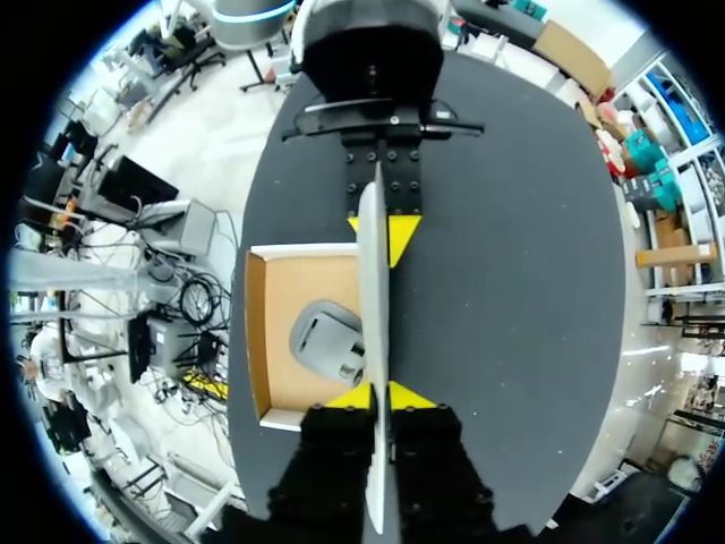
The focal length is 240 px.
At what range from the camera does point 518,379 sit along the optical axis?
0.882ft

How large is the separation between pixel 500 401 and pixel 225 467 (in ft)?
5.37

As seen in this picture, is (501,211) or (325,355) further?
(501,211)

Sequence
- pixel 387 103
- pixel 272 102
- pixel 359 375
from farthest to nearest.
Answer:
pixel 272 102 → pixel 359 375 → pixel 387 103

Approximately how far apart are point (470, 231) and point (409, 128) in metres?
0.19

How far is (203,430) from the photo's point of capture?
0.96 meters

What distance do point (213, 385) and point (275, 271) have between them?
1087 mm

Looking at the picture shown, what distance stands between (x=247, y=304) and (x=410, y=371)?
200mm

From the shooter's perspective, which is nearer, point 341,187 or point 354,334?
point 354,334

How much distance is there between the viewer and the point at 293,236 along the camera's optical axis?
0.884ft

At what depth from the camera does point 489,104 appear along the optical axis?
0.964 ft

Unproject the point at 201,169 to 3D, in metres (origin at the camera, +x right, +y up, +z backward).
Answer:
(-1.129, 0.769, -1.041)

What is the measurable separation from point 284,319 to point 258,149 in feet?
4.24

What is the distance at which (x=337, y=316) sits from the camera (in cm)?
25.7

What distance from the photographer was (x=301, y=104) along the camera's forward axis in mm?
282

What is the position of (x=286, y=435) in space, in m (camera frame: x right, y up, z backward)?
(-0.123, -0.192, -0.254)

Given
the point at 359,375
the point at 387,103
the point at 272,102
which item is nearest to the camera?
the point at 387,103

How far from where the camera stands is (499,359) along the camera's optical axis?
26.9 centimetres

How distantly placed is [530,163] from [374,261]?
0.36m

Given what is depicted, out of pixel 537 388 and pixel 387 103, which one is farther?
pixel 537 388

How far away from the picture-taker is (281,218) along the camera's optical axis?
0.887ft

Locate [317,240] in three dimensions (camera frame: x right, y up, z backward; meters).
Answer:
(-0.072, 0.059, -0.270)

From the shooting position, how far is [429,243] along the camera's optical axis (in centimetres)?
27.4
